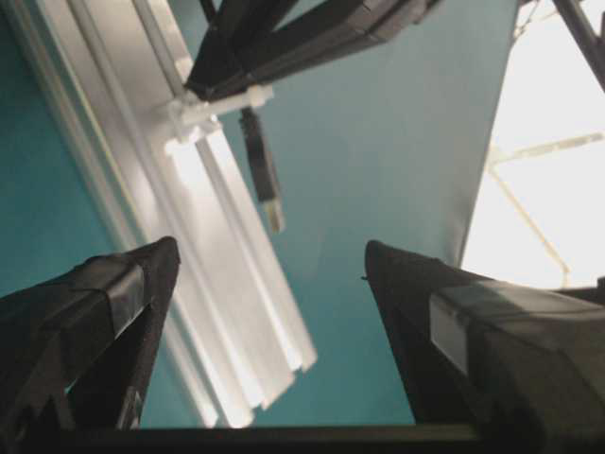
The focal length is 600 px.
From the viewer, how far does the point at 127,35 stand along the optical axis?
0.254 meters

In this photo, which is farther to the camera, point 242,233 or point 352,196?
point 352,196

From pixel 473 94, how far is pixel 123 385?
446 mm

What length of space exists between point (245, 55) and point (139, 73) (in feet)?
0.184

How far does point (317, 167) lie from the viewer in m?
0.359

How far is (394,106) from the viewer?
0.424 meters

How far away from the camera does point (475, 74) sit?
51.4cm

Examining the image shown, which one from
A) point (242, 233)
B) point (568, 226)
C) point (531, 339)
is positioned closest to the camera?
point (531, 339)

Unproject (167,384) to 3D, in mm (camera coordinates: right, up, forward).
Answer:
(-56, -73, 270)

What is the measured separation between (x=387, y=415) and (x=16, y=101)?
270 millimetres

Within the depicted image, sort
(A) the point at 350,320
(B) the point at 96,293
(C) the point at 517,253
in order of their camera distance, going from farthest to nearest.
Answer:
(C) the point at 517,253 > (A) the point at 350,320 > (B) the point at 96,293

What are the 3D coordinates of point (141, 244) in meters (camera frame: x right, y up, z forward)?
(-0.063, -0.009, 0.251)

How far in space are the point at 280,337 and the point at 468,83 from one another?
1.031 feet

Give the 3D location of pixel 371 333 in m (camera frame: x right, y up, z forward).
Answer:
(0.048, -0.068, 0.370)

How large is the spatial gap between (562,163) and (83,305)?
61.6 centimetres

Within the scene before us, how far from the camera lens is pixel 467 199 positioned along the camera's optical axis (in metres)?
0.475

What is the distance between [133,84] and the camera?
0.253 metres

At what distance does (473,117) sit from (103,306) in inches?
17.56

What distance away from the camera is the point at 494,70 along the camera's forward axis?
54.0 cm

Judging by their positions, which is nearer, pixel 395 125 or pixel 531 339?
pixel 531 339

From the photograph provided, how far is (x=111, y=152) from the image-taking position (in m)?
0.240

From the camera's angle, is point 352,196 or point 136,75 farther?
point 352,196

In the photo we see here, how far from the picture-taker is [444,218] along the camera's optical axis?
446 millimetres
